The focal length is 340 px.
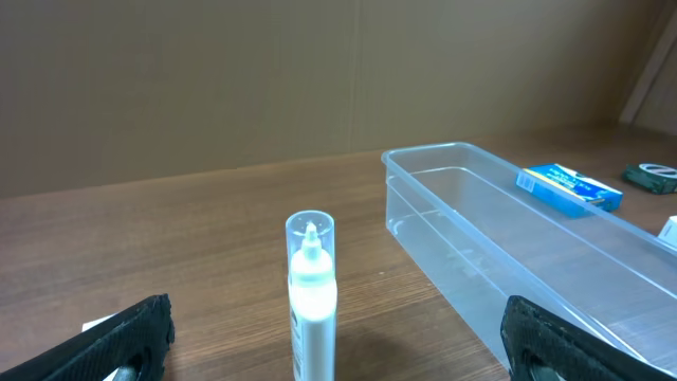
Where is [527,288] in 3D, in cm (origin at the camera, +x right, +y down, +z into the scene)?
(12.3, 6.4, 22.4)

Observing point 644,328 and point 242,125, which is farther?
point 242,125

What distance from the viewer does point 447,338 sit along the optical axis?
11.84 inches

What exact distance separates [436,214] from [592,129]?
0.755 metres

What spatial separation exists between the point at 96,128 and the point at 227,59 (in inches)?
8.63

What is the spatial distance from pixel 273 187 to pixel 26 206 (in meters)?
0.347

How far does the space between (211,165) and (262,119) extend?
12.0cm

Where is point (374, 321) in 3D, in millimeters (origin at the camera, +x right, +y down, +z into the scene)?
(33, 120, 317)

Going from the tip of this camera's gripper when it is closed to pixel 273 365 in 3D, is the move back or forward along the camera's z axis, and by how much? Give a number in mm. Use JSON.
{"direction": "forward", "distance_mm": 181}

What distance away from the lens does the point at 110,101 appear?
0.495 metres

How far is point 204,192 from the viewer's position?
1.732 feet

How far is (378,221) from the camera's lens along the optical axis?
46.3cm

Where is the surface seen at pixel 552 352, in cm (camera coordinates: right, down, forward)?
(4.6, 3.5, 7.3)

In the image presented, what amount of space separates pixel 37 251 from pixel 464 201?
52.8cm

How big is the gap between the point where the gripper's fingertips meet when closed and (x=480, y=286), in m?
0.226

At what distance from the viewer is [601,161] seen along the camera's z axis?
656mm

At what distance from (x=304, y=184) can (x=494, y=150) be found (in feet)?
1.332

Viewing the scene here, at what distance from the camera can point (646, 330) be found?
28.7cm

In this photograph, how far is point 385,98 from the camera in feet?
2.127

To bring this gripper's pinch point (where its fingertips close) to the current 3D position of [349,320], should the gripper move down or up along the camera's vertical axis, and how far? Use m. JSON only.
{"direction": "down", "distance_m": 0.085}

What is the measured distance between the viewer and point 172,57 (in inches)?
19.55

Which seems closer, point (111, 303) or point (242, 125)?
point (111, 303)

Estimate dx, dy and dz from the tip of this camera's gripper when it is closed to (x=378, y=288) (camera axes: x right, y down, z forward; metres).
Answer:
(0.041, 0.066, 0.259)

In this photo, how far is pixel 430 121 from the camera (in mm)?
707

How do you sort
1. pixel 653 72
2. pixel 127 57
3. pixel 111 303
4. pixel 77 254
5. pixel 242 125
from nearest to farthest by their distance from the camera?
1. pixel 111 303
2. pixel 77 254
3. pixel 127 57
4. pixel 242 125
5. pixel 653 72

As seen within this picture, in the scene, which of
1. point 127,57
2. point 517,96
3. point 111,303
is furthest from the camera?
point 517,96

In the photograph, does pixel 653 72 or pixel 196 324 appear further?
pixel 653 72
